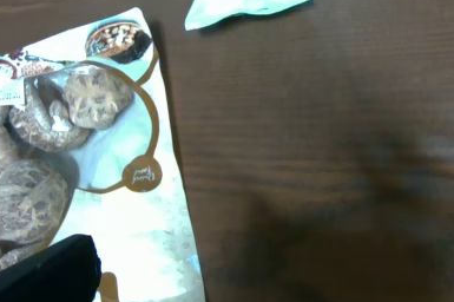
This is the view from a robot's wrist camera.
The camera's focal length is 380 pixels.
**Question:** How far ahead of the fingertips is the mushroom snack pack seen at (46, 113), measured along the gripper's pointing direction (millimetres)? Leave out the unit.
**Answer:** 134

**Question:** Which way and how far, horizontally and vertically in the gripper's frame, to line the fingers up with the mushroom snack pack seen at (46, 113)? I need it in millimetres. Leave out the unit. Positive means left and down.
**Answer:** +138, +23

